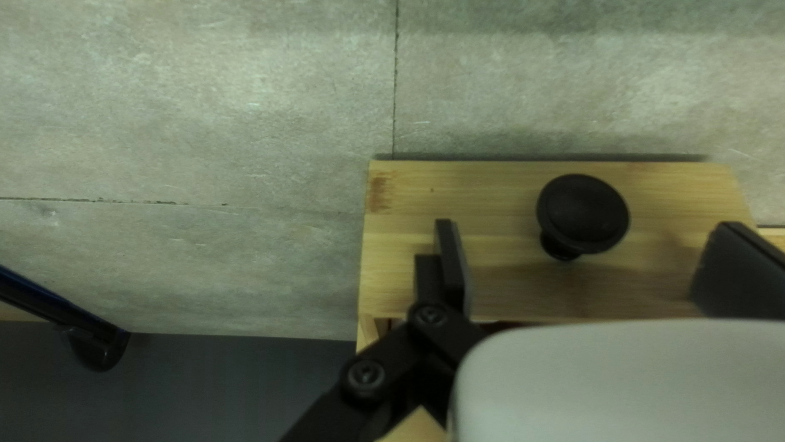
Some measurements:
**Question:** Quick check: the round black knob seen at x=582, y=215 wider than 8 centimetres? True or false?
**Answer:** False.

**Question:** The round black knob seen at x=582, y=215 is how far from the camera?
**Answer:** 16.0 centimetres.

